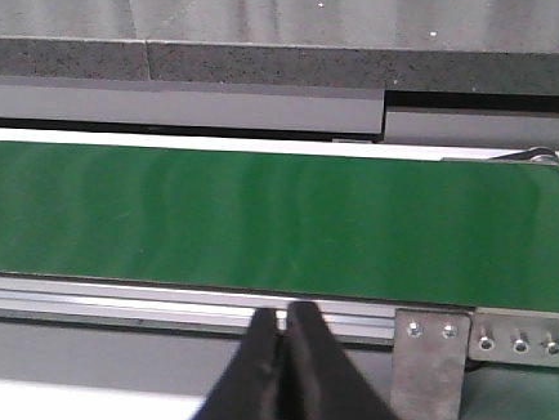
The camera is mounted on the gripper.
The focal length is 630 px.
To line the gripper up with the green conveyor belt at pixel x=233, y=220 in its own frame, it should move 3.1 cm to the left and 7.7 cm down.
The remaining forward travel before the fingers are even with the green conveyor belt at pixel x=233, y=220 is 22.9 cm.
